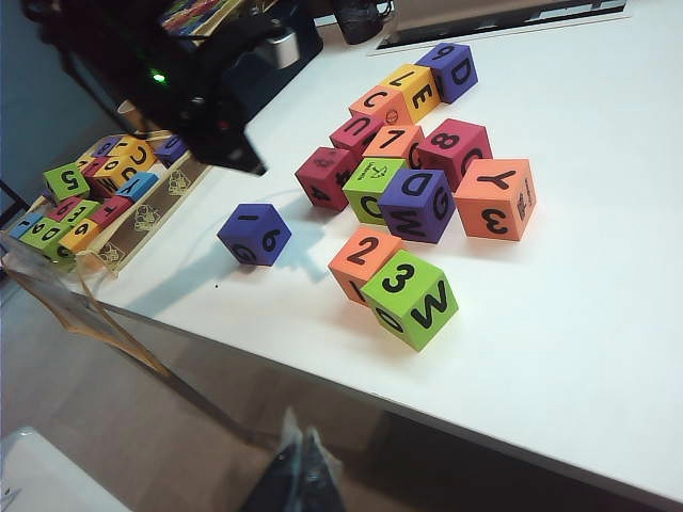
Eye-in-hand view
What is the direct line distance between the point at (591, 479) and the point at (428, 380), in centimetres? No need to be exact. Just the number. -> 12
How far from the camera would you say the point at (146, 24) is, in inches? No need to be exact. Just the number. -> 13
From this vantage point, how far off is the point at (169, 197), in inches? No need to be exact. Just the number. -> 28
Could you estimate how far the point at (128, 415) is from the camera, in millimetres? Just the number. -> 1496
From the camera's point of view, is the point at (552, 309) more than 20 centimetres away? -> yes
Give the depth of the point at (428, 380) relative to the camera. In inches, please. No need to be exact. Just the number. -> 15
